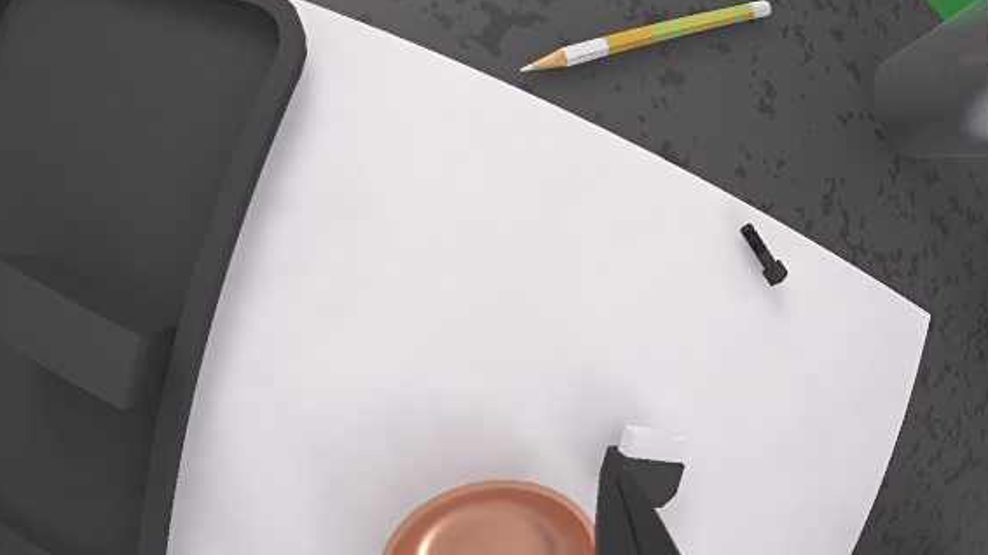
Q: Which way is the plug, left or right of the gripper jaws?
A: Relative to the end effector, the plug falls on the right.
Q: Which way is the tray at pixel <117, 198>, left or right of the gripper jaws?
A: The tray is positioned to the gripper's left.
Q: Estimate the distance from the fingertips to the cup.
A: The cup is located 8.8 inches from the end effector's fingertips.
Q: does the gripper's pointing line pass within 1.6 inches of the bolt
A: No
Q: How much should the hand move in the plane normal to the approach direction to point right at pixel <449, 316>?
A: To line the gripper up with pixel <449, 316>, it should move 1.8 inches left and 0.9 inches up.
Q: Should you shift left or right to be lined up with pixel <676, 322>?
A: To line up with pixel <676, 322>, the gripper must shift right.
